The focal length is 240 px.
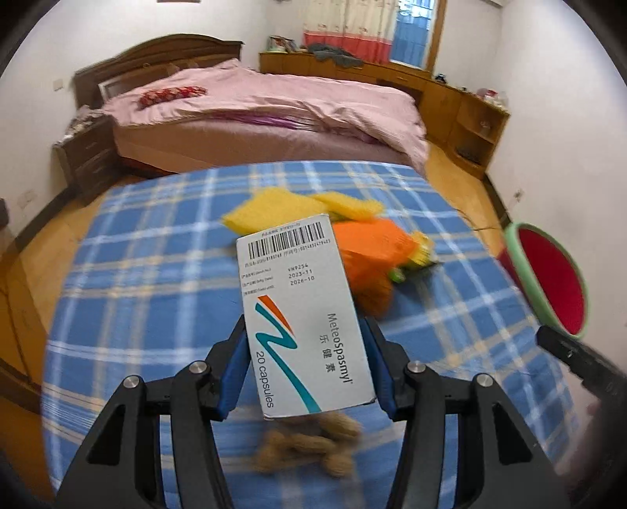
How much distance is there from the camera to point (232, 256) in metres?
0.227

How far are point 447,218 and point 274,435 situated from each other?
1.114ft

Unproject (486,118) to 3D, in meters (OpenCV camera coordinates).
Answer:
(1.820, -1.457, 1.676)

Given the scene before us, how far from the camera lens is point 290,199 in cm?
24.3

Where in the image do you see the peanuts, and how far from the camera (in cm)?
(314,446), 11.3 cm

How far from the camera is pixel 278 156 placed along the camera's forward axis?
0.855m

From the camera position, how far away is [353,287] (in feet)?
0.577

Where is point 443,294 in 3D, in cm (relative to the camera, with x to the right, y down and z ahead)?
(13.4, 3.6, 21.6)

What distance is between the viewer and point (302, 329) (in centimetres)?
9.4

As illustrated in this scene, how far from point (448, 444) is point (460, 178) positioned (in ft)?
7.659

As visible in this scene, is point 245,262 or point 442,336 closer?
point 245,262

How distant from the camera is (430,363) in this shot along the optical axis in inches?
6.59

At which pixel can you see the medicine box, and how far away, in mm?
(302, 313), 96 mm

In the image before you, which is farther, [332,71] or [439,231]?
[332,71]

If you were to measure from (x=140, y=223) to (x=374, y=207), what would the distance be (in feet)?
0.936

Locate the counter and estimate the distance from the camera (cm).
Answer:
[149, 274], 20.0 cm

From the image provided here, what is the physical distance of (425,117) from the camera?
7.551 ft

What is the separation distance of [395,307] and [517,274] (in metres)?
0.206

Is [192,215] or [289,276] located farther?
[192,215]

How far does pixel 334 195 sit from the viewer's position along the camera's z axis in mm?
259
